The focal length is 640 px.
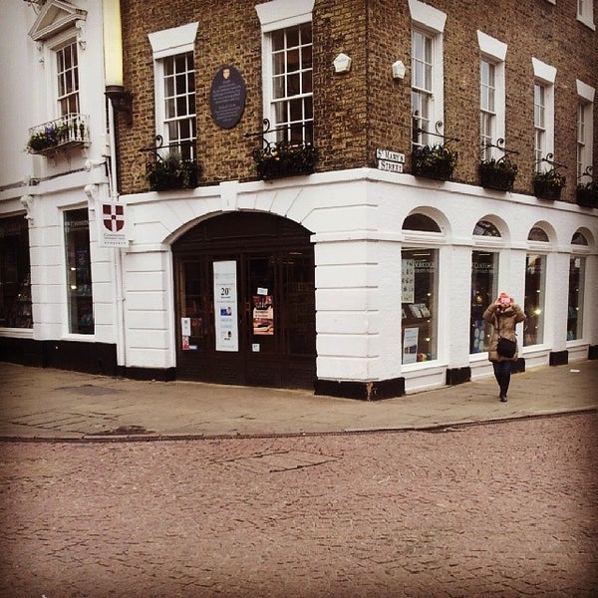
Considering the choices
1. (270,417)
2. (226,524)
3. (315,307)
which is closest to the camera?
(226,524)

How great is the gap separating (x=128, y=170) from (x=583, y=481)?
38.6 feet

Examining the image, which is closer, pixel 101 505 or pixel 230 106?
pixel 101 505

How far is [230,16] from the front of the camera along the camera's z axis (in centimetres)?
1087

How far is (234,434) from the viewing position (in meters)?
7.77

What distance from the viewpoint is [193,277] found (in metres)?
12.0

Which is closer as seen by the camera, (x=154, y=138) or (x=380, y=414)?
(x=380, y=414)

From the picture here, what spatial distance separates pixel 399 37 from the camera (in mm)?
10133

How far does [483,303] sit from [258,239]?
4.82 metres

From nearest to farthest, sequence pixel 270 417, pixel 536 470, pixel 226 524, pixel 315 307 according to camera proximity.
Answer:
pixel 226 524, pixel 536 470, pixel 270 417, pixel 315 307

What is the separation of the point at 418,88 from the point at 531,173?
13.8 feet

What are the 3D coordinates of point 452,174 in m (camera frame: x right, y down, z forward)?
(2.77, -2.23, 11.46)

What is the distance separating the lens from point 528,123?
13.4m

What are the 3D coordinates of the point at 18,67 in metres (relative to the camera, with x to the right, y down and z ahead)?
(-1.14, -0.94, 2.58)

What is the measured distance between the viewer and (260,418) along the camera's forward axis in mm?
8711

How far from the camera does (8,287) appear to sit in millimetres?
15242

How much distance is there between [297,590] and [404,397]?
22.7ft

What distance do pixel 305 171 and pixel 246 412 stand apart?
12.6ft

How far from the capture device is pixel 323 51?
9.96 metres

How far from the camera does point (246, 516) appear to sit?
4.96 meters

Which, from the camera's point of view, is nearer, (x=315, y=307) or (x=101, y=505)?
(x=101, y=505)

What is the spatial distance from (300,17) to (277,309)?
15.7ft

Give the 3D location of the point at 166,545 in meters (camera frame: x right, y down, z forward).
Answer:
(-0.90, 1.69, 4.36)
